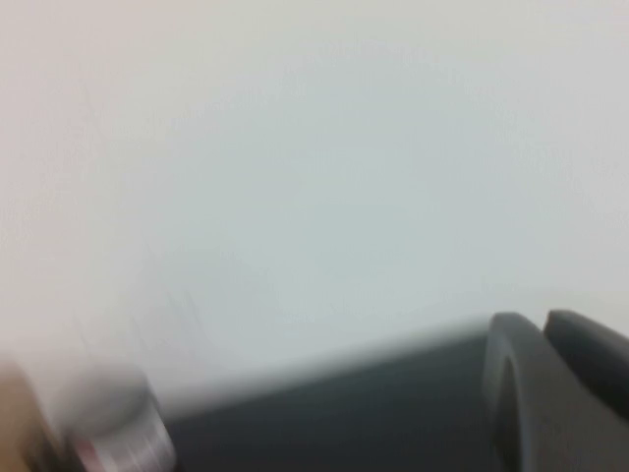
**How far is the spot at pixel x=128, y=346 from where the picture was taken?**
I'd say 0.674 meters.

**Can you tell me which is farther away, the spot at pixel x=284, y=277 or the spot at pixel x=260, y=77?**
The more distant is the spot at pixel x=284, y=277.

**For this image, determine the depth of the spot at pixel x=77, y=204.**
I'd say 0.585 meters.

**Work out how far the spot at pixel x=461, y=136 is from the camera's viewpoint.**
About 0.581 meters.

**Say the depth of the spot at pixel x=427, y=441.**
Roughly 0.612 meters.

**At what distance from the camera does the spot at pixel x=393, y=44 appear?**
Depth: 0.537 meters.

